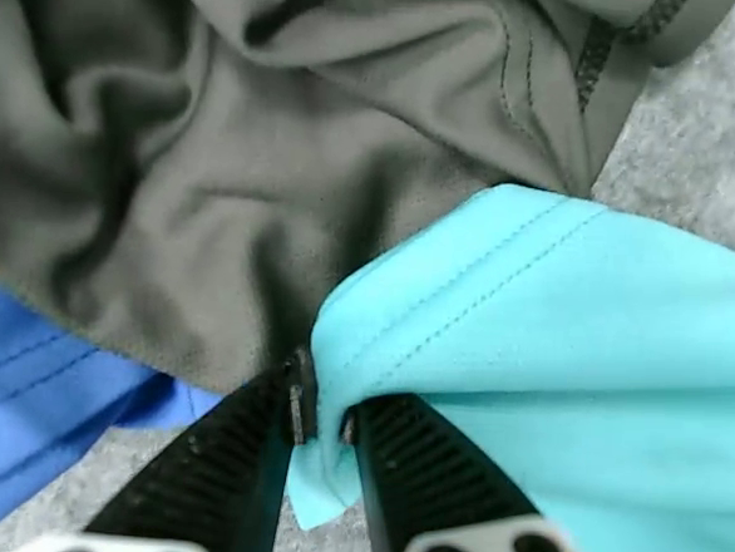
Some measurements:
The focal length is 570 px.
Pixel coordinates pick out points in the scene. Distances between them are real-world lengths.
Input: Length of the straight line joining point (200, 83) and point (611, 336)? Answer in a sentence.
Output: Measured in 3D, the distance from point (200, 83) to point (611, 336) is 101 mm.
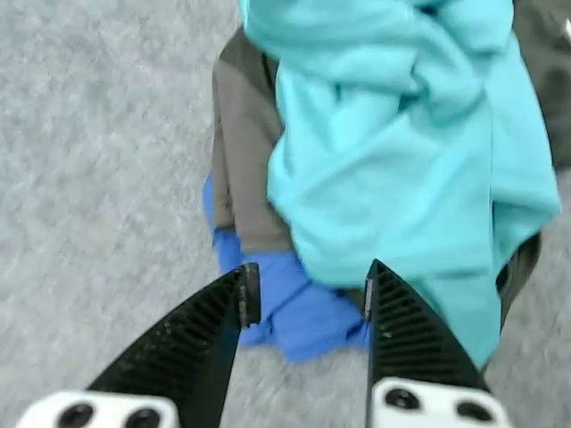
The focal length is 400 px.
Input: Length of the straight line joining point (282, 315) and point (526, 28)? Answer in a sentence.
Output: Measured in 3D, the distance from point (282, 315) to point (526, 28) is 233 mm.
